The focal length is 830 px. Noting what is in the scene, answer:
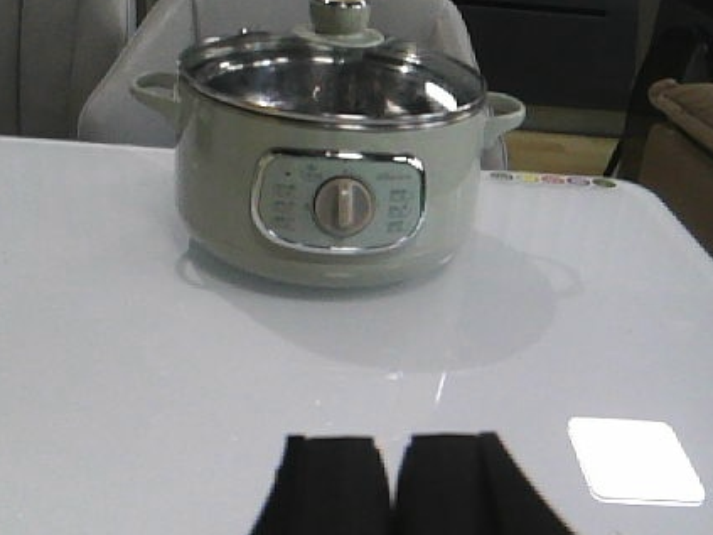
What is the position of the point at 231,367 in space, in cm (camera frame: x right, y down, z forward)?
(-8.1, 6.4, 54.0)

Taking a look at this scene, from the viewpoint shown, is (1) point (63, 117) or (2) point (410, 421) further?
(1) point (63, 117)

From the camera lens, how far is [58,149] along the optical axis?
850 mm

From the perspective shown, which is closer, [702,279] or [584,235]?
[702,279]

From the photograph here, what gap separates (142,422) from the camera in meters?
0.485

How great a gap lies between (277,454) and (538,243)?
375 mm

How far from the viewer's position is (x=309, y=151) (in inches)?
22.01

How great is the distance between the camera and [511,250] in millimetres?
734

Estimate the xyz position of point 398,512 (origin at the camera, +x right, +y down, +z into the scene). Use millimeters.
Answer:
(5, 31, 104)

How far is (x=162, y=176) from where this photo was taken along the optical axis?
0.812 m

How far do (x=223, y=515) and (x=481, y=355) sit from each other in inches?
9.03

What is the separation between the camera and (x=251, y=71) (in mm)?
621

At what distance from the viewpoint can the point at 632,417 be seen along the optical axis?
52.9 cm

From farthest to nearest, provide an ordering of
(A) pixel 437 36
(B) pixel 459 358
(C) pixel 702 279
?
(A) pixel 437 36 → (C) pixel 702 279 → (B) pixel 459 358

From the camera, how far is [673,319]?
64.8 cm

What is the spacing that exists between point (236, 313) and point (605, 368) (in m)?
0.265

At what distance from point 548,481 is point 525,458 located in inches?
0.83

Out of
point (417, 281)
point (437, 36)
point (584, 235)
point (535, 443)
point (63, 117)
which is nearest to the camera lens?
point (535, 443)

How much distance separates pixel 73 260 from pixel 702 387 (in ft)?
1.553

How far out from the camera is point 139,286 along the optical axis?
2.049 feet

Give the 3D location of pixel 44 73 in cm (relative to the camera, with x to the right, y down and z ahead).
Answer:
(-53.9, -33.6, 146.9)

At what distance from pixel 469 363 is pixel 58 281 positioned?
308 mm
